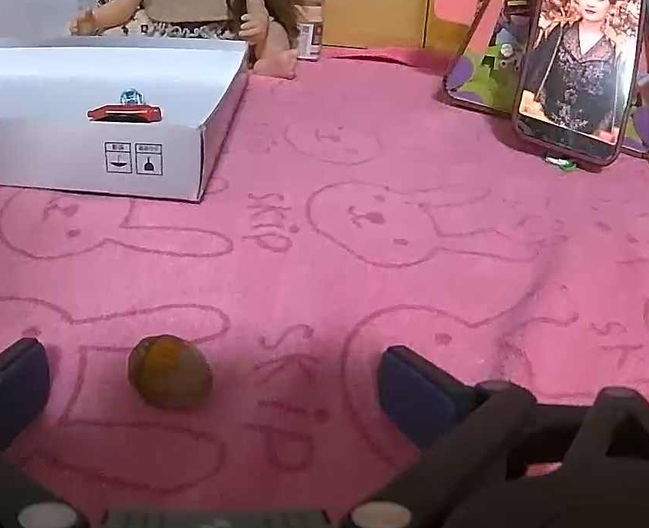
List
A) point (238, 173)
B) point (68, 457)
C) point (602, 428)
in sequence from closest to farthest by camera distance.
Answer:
point (602, 428) → point (68, 457) → point (238, 173)

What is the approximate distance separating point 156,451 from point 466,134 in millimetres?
318

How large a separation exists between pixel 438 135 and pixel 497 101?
0.09 meters

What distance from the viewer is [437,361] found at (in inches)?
7.14

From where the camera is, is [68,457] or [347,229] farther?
[347,229]

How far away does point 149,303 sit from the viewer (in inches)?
7.42

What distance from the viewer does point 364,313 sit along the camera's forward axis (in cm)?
19.9

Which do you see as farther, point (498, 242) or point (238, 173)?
point (238, 173)

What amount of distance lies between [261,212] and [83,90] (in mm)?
215

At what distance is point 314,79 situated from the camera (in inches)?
18.89

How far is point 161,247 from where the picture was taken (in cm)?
21.9

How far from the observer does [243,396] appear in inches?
6.26

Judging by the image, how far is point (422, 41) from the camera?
58.4 centimetres

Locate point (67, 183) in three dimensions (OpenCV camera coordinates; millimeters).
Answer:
(-117, -36, 242)

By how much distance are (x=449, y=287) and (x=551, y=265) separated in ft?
0.19

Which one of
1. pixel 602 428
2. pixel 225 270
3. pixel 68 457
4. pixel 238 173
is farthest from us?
pixel 238 173

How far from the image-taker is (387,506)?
0.209ft

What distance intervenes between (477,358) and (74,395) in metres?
0.12

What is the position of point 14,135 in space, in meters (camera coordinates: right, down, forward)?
(-0.140, -0.058, 0.229)

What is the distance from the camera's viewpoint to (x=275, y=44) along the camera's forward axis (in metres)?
0.48

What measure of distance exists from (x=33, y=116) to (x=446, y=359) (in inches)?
11.67

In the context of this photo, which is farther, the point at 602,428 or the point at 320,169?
the point at 320,169

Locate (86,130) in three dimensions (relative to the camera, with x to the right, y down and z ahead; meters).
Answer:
(-0.103, -0.058, 0.230)
